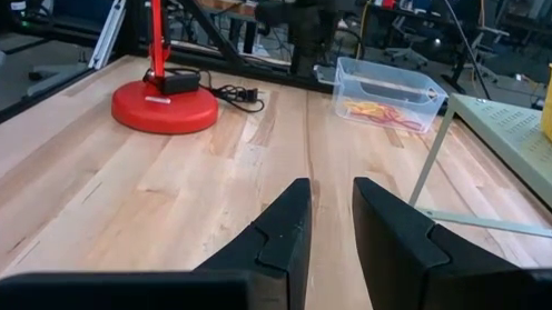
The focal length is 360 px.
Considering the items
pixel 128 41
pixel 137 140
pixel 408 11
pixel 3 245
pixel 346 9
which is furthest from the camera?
pixel 408 11

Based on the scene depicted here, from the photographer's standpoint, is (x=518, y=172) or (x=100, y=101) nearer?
(x=518, y=172)

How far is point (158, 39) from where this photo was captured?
0.512 metres

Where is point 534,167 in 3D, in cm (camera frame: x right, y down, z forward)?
(18.1, 0.9, 23.9)

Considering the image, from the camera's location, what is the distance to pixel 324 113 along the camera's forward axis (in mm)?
657

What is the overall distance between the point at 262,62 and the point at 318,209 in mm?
477

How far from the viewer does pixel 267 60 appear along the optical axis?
2.684ft

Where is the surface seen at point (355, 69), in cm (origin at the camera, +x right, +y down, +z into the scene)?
(16.0, -17.2, 70.8)

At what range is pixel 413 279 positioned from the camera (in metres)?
0.064

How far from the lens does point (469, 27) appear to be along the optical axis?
13.031 ft

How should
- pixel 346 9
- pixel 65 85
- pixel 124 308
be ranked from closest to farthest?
pixel 124 308 → pixel 346 9 → pixel 65 85

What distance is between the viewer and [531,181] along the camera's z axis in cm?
23.5

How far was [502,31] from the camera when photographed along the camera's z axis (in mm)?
4018

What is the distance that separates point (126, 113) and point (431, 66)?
4.664m

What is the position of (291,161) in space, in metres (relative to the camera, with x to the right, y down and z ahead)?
(0.021, 0.008, 0.491)

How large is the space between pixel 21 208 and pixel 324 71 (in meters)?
0.602

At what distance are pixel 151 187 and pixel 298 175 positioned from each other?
17.5cm

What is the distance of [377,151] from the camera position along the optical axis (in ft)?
1.850

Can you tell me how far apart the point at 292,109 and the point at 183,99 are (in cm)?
19.8

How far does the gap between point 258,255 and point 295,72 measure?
0.727 meters

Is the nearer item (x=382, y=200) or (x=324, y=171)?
(x=382, y=200)

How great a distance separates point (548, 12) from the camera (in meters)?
3.867

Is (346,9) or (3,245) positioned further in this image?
(346,9)
